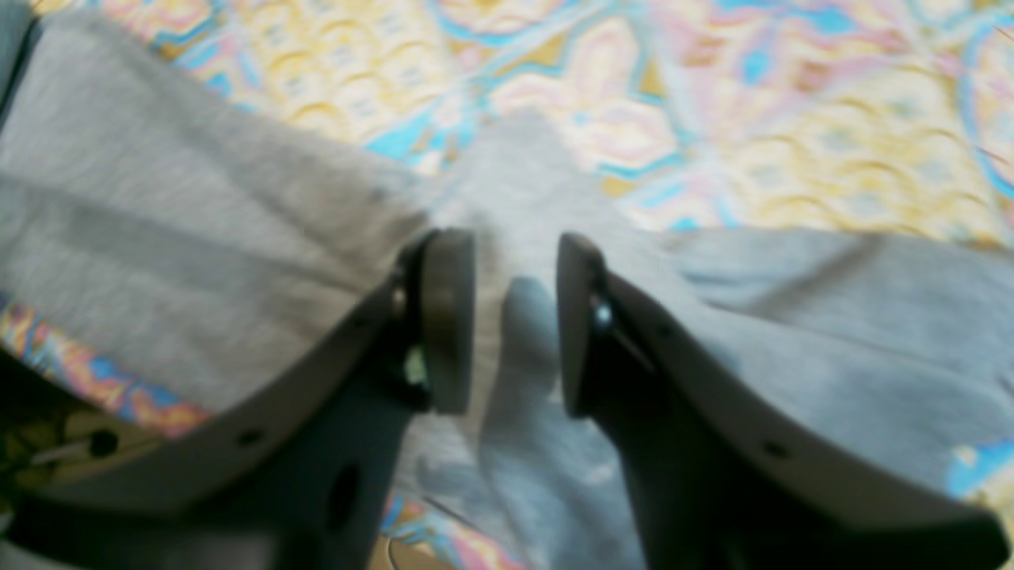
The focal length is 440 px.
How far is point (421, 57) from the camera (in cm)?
20.1
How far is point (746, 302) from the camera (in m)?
0.177
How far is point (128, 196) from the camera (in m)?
0.213
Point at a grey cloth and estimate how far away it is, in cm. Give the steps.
Position in the image: (206, 228)
Endpoints: (441, 504), (551, 129)
Size in the image = sqrt((551 - 441)^2 + (504 - 129)^2) = 391 px
True size ≈ 17.5 cm
Distance = focal length * true size / size in the image = 440 * 17.5 / 391 = 19.7 cm
